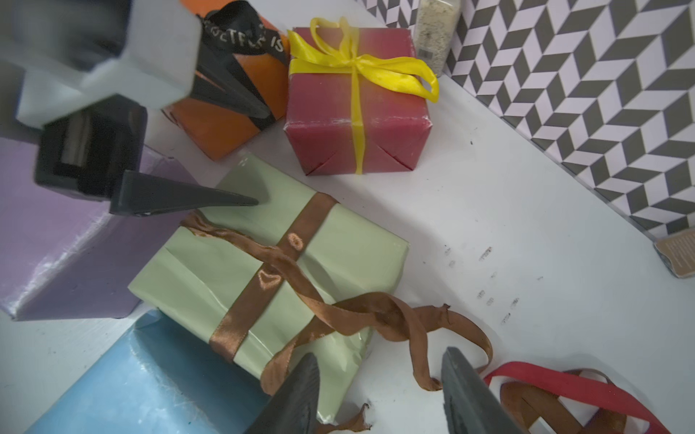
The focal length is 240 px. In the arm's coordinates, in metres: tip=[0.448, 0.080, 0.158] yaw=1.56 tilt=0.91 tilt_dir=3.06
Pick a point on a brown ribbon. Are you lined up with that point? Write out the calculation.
Brown ribbon: at (286, 263)
Going straight down, the gripper lands at: (350, 356)
Error right in the image ≈ -0.050 m
Error up in the image ≈ 0.059 m
Image right, in the arm's axes = (cos(yaw), sin(yaw)) = (cos(1.56), sin(1.56)) = (0.011, 1.000)
Image up, in the arm's axes = (-sin(yaw), cos(yaw)) = (-1.000, 0.011)
Move = error right × image right + error up × image up = -0.050 × (0.011, 1.000) + 0.059 × (-1.000, 0.011) = (-0.060, -0.049) m
Target = tip + move = (0.448, 0.080) + (-0.060, -0.049) = (0.388, 0.031) m
Length of the move = √((-0.060)² + (-0.049)²) = 0.077 m
Lined up (within 0.02 m)? 0.077 ≥ 0.02, so no
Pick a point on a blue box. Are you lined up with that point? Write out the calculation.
Blue box: at (131, 375)
Going straight down, the gripper lands at: (350, 356)
Error right in the image ≈ -0.134 m
Error up in the image ≈ -0.009 m
Image right, in the arm's axes = (cos(yaw), sin(yaw)) = (cos(1.56), sin(1.56)) = (0.011, 1.000)
Image up, in the arm's axes = (-sin(yaw), cos(yaw)) = (-1.000, 0.011)
Move = error right × image right + error up × image up = -0.134 × (0.011, 1.000) + (-0.009) × (-1.000, 0.011) = (0.008, -0.134) m
Target = tip + move = (0.448, 0.080) + (0.008, -0.134) = (0.456, -0.054) m
Length of the move = √(0.008² + (-0.134)²) = 0.134 m
Lined up (within 0.02 m)? 0.134 ≥ 0.02, so no
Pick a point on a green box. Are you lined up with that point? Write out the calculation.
Green box: at (210, 263)
Going straight down, the gripper lands at: (350, 356)
Error right in the image ≈ -0.109 m
Error up in the image ≈ 0.060 m
Image right, in the arm's axes = (cos(yaw), sin(yaw)) = (cos(1.56), sin(1.56)) = (0.011, 1.000)
Image up, in the arm's axes = (-sin(yaw), cos(yaw)) = (-1.000, 0.011)
Move = error right × image right + error up × image up = -0.109 × (0.011, 1.000) + 0.060 × (-1.000, 0.011) = (-0.061, -0.108) m
Target = tip + move = (0.448, 0.080) + (-0.061, -0.108) = (0.387, -0.028) m
Length of the move = √((-0.061)² + (-0.108)²) = 0.124 m
Lined up (within 0.02 m)? 0.124 ≥ 0.02, so no
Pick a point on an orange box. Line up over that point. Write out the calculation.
Orange box: at (218, 127)
Going straight down, the gripper lands at: (350, 356)
Error right in the image ≈ -0.149 m
Error up in the image ≈ 0.212 m
Image right, in the arm's axes = (cos(yaw), sin(yaw)) = (cos(1.56), sin(1.56)) = (0.011, 1.000)
Image up, in the arm's axes = (-sin(yaw), cos(yaw)) = (-1.000, 0.011)
Move = error right × image right + error up × image up = -0.149 × (0.011, 1.000) + 0.212 × (-1.000, 0.011) = (-0.214, -0.147) m
Target = tip + move = (0.448, 0.080) + (-0.214, -0.147) = (0.234, -0.067) m
Length of the move = √((-0.214)² + (-0.147)²) = 0.260 m
Already lined up (within 0.02 m)? 0.260 ≥ 0.02, so no
